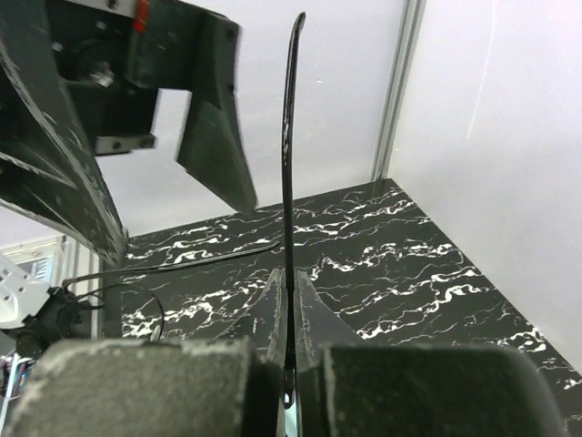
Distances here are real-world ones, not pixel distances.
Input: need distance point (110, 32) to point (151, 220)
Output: Approximately 71.3 cm
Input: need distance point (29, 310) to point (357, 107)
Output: Approximately 74.0 cm
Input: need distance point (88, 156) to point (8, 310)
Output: Approximately 44.9 cm
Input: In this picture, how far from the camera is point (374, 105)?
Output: Approximately 85.5 cm
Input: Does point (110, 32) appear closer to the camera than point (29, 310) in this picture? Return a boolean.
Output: True
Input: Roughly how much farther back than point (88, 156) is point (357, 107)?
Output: Approximately 70.0 cm
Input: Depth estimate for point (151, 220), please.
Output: Approximately 84.7 cm
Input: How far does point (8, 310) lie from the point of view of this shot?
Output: Approximately 45.9 cm
